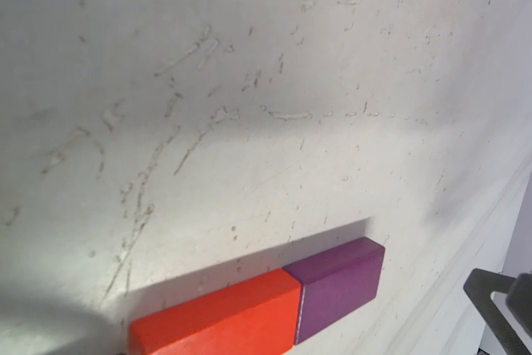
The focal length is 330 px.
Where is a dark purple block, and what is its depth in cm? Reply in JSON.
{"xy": [337, 276], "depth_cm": 14.7}
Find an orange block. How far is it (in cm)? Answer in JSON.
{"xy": [205, 342], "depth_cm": 10.6}
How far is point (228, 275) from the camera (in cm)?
12.2
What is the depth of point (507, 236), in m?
0.436
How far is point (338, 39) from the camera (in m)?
0.126
